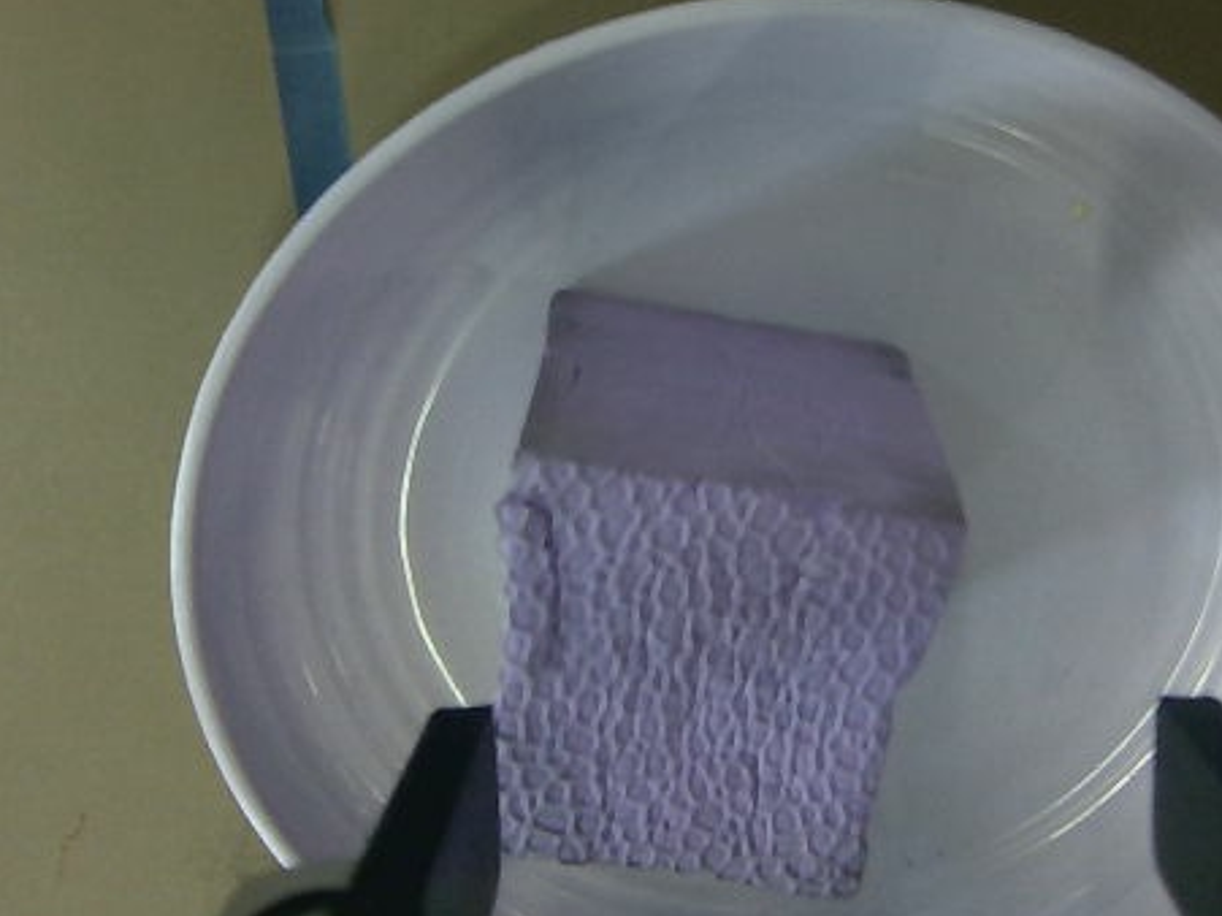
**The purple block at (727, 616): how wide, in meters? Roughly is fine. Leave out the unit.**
0.05

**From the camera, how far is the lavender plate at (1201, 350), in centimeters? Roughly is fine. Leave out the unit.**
21

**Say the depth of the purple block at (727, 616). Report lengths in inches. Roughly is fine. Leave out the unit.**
6

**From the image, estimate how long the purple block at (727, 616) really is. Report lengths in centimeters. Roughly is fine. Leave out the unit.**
8

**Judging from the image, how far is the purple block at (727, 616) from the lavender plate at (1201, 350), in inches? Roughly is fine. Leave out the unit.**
4

